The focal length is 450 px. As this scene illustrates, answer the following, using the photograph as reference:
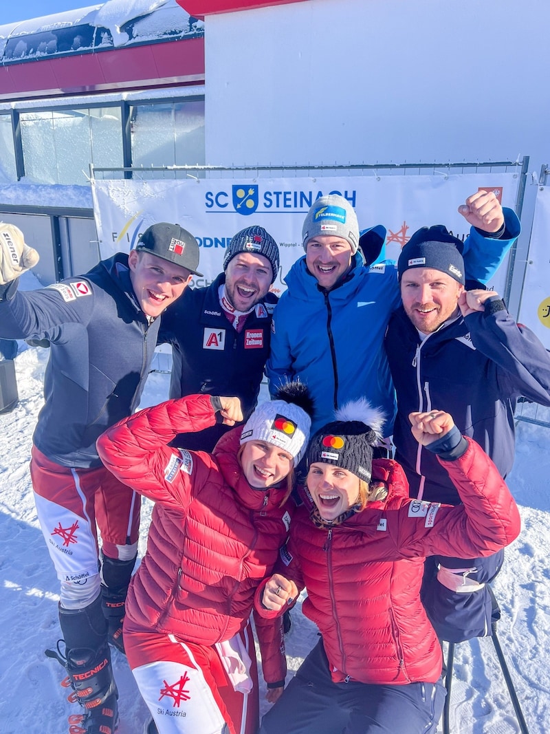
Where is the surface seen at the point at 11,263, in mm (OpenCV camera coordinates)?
(-938, -367, 1587)

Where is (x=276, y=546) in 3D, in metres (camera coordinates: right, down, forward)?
(0.00, 0.81, 2.00)

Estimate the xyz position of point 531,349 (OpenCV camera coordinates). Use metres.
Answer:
(0.95, -0.06, 1.65)

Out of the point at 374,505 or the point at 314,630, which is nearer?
the point at 374,505

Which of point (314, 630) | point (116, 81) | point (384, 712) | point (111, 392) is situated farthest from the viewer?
point (116, 81)

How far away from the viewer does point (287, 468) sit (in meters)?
1.93

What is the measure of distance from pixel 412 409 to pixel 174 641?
1.47m

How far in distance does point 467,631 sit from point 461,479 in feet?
3.87

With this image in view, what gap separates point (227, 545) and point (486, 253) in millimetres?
1762

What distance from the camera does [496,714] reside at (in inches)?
84.2

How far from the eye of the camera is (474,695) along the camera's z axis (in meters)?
2.23

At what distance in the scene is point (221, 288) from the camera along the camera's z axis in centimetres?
248

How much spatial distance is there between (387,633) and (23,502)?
10.2ft

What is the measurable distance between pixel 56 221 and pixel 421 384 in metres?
8.10

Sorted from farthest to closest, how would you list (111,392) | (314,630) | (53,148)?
(53,148) → (314,630) → (111,392)

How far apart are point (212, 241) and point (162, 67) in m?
4.92

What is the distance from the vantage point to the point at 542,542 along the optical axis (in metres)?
3.33

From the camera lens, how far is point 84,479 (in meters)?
2.23

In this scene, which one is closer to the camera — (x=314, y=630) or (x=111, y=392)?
(x=111, y=392)

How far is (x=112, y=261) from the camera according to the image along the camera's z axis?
2209 millimetres

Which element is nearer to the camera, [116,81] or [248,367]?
[248,367]

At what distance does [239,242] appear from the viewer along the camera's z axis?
233 centimetres

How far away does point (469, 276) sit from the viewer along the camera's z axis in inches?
85.8
